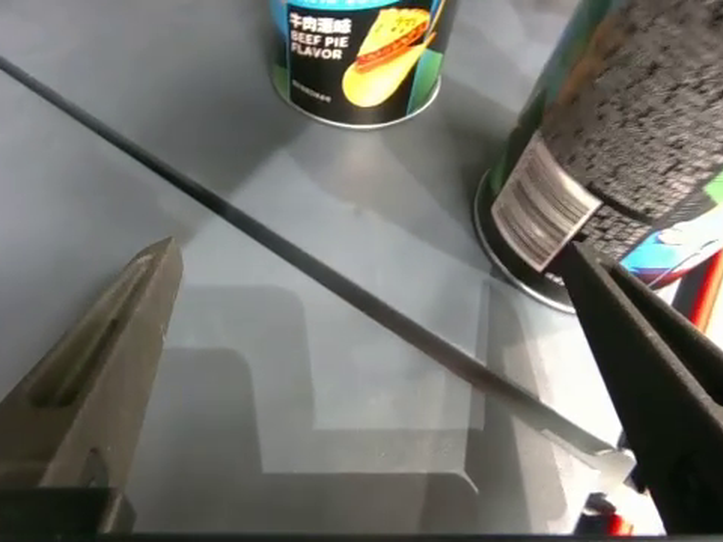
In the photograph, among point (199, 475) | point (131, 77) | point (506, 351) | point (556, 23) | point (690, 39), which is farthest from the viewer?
point (556, 23)

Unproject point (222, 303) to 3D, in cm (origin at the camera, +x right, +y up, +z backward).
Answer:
(-4.2, -1.0, -14.8)

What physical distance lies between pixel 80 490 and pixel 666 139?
0.12 metres

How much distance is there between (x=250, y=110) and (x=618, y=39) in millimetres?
131

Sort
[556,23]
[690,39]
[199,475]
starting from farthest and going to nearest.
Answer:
[556,23]
[199,475]
[690,39]

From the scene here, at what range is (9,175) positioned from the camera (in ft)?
0.54

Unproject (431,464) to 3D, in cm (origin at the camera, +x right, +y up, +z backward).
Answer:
(1.8, -5.1, -13.1)

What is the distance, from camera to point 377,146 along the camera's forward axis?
7.34 inches

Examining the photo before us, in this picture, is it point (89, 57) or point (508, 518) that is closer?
point (508, 518)

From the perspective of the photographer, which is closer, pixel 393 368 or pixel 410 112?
pixel 393 368

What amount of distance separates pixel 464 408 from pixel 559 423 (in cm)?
2.6

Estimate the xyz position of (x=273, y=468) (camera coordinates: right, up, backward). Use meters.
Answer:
(-0.023, -0.051, -0.126)

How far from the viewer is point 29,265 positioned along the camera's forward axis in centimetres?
14.8

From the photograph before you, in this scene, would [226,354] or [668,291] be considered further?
[668,291]

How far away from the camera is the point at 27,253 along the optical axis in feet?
0.49

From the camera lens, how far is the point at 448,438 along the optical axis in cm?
13.4

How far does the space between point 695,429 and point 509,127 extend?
142 millimetres

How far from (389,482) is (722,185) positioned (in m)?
0.10

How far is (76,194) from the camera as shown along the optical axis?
0.16 metres

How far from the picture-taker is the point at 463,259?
0.16 meters

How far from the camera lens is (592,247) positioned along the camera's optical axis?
4.79 inches

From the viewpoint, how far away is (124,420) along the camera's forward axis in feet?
0.29

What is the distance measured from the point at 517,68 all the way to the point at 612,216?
0.12 metres
